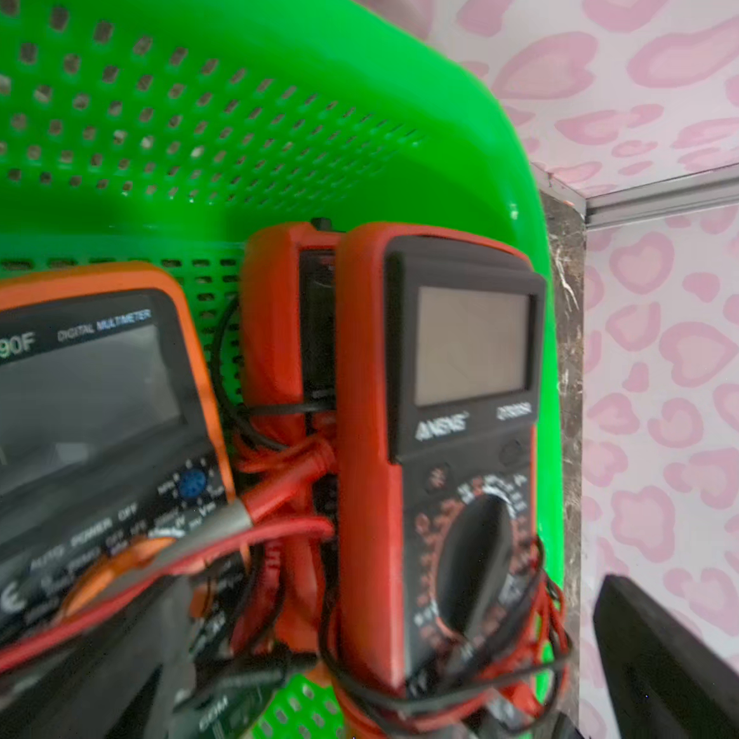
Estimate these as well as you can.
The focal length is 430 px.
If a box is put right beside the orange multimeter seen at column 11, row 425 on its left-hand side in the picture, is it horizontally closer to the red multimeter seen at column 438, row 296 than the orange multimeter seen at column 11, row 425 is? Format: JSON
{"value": "no"}
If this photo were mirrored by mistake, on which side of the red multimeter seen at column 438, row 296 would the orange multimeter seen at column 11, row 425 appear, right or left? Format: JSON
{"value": "right"}
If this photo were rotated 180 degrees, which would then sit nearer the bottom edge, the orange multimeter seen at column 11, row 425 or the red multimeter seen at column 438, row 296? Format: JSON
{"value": "the red multimeter"}
